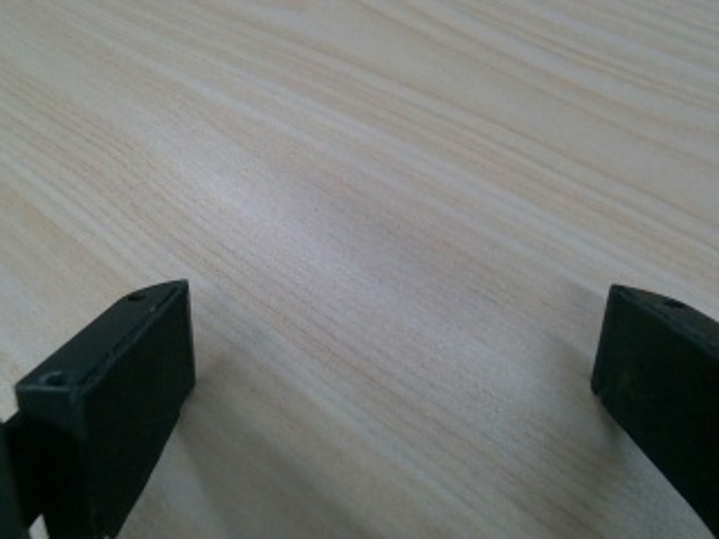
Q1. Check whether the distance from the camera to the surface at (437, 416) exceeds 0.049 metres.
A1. Yes

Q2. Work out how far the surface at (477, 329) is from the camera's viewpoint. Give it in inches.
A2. 4.4 inches

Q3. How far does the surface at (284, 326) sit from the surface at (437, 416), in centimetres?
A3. 3.8 centimetres

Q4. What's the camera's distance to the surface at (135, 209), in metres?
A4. 0.123 metres

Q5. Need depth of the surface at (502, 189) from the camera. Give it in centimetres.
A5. 12.8 centimetres

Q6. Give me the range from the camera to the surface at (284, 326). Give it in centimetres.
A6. 11.0 centimetres

